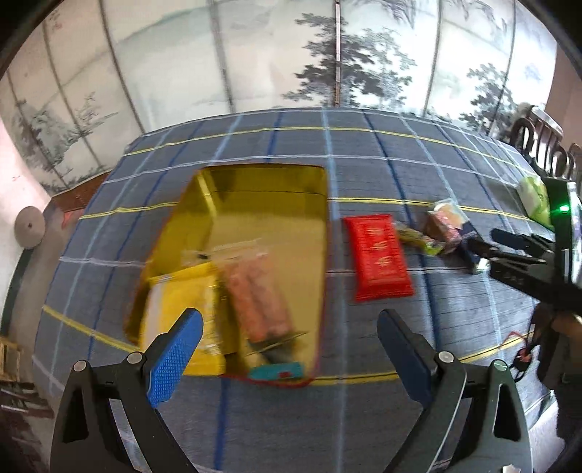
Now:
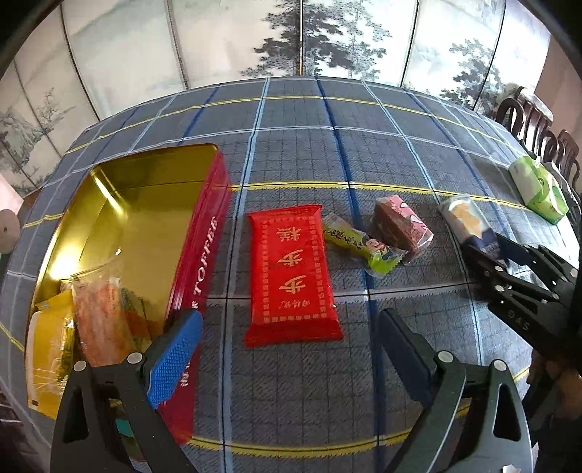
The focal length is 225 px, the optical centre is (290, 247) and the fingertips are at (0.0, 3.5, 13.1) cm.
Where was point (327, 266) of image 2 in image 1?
[401, 251]
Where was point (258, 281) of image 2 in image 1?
[361, 259]
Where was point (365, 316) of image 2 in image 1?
[423, 282]
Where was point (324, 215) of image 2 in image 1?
[392, 221]
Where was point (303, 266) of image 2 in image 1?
[388, 251]
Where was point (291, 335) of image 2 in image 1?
[384, 292]
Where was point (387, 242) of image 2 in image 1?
[433, 238]
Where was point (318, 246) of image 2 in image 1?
[394, 239]
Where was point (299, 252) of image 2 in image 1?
[384, 242]
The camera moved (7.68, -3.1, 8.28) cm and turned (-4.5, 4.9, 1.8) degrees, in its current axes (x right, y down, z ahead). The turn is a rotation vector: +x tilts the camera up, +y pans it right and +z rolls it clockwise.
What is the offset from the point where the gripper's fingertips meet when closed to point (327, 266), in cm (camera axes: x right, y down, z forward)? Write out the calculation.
Match in image 1: (401, 251)
Lens distortion: too large to triangulate
Estimated depth ≈ 15.1 cm
Right of the camera = (x - centre x) · depth / focal length = (327 - 290) · 15.1 / 225 = 2.5 cm
Down from the camera = (y - centre y) · depth / focal length = (266 - 247) · 15.1 / 225 = 1.3 cm
From the fingertips = (right, down, depth) - fingertips = (2.5, 1.3, 15.1) - (0.0, 3.5, 13.1) = (2.5, -2.2, 2.0) cm
Between the fingers? no
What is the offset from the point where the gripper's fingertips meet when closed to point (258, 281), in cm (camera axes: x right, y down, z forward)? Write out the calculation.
Match in image 1: (361, 259)
Lens distortion: too large to triangulate
Estimated depth ≈ 14.9 cm
Right of the camera = (x - centre x) · depth / focal length = (258 - 290) · 14.9 / 225 = -2.1 cm
Down from the camera = (y - centre y) · depth / focal length = (281 - 247) · 14.9 / 225 = 2.3 cm
From the fingertips = (right, down, depth) - fingertips = (-2.1, 2.3, 14.9) - (0.0, 3.5, 13.1) = (-2.1, -1.2, 1.8) cm
Between the fingers? no
